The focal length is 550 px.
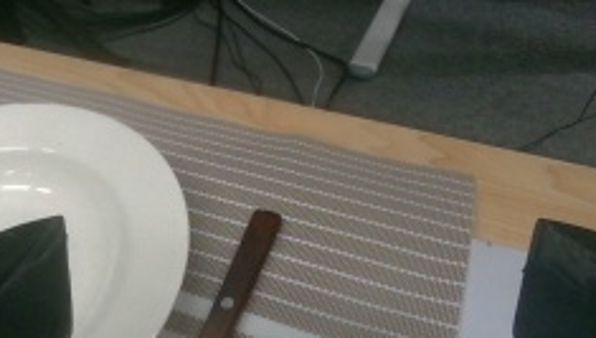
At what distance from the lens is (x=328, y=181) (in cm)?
33.7

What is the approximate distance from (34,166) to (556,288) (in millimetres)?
285

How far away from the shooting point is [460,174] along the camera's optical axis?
1.185ft

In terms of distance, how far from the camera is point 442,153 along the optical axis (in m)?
0.379

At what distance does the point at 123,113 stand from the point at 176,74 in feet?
3.578

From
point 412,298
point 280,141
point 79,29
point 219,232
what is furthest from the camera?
point 79,29

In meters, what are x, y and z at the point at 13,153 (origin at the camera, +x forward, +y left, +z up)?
(0.301, 0.162, 0.009)

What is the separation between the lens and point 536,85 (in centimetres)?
144.1

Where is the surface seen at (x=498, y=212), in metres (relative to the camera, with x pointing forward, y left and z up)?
(0.341, -0.118, -0.026)

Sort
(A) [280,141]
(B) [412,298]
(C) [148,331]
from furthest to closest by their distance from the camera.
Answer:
1. (A) [280,141]
2. (B) [412,298]
3. (C) [148,331]

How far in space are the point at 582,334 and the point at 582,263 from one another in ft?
0.034

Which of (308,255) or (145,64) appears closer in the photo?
(308,255)

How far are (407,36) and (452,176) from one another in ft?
4.166

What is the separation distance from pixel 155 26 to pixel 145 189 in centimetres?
142.0

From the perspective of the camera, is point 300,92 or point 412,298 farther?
point 300,92

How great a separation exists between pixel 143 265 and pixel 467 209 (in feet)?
0.615

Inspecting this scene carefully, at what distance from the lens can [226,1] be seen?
168.6 centimetres

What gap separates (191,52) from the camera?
1.507 metres

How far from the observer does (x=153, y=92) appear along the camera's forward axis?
0.415m

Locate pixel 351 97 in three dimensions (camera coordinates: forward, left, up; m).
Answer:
(1.392, -0.125, 0.171)

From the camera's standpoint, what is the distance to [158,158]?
0.287 meters

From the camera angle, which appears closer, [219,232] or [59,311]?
[59,311]

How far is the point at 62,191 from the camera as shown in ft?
0.964
